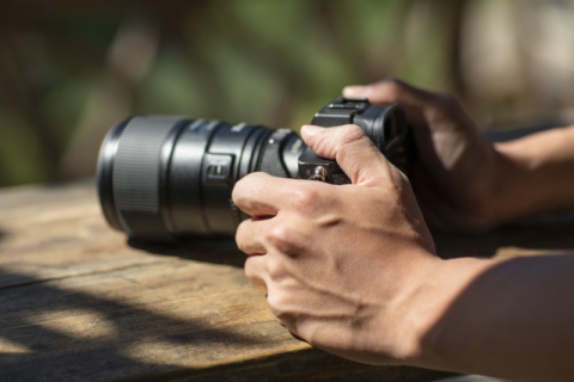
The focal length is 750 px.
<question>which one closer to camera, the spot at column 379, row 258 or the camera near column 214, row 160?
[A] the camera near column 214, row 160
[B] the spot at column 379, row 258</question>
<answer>B</answer>
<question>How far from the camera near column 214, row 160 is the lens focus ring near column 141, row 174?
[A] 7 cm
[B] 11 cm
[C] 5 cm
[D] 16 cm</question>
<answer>C</answer>
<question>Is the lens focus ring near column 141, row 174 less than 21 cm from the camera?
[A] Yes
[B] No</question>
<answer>B</answer>
